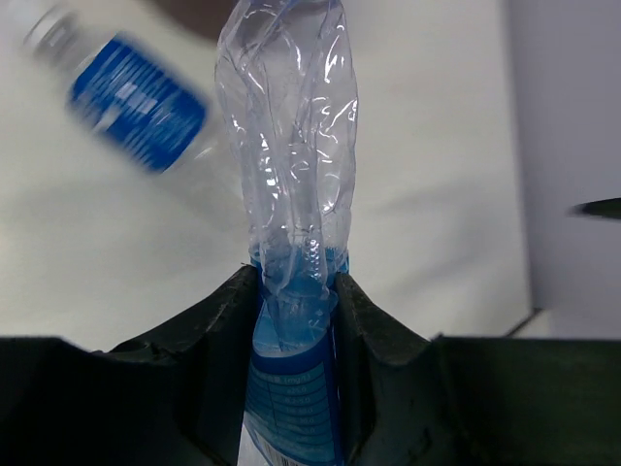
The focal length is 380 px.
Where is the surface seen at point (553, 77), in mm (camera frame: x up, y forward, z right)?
(256, 605, 390)

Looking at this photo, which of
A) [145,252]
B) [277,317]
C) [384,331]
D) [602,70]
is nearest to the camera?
[384,331]

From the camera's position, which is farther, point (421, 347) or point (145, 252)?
point (145, 252)

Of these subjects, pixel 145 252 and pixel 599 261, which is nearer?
pixel 145 252

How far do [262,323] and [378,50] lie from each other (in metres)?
0.427

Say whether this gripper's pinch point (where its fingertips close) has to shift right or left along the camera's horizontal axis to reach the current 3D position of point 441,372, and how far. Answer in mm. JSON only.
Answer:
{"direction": "right", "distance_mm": 19}

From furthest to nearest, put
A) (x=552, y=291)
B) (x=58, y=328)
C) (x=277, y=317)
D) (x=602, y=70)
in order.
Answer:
1. (x=552, y=291)
2. (x=602, y=70)
3. (x=58, y=328)
4. (x=277, y=317)

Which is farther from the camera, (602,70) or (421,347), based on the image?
(602,70)

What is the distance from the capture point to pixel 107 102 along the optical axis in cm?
22.5

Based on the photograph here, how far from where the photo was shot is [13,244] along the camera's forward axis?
0.244 metres

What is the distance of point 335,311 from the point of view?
130mm

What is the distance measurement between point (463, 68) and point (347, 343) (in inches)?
23.30

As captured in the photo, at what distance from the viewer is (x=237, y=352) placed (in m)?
0.112

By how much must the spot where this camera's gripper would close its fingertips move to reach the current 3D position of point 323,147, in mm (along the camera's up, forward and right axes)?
(53, 6, 11)

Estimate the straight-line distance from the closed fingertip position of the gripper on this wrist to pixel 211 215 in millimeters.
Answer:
197

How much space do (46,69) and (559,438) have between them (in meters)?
0.326

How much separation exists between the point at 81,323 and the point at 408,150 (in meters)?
0.401

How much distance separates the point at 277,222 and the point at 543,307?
0.739m

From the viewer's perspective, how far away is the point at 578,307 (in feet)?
2.180

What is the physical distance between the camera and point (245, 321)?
122 mm

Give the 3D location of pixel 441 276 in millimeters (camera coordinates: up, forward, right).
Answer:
(-55, 533, 184)

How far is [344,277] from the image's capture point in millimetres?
133

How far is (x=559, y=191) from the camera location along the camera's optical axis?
63.9 cm

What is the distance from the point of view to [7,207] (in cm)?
24.2

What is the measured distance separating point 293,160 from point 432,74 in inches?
17.92

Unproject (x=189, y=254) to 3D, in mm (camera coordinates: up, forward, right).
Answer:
(-15, 315, -100)

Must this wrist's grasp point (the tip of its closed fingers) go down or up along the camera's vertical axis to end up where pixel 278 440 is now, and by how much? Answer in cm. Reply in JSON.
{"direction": "down", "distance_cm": 4.7}
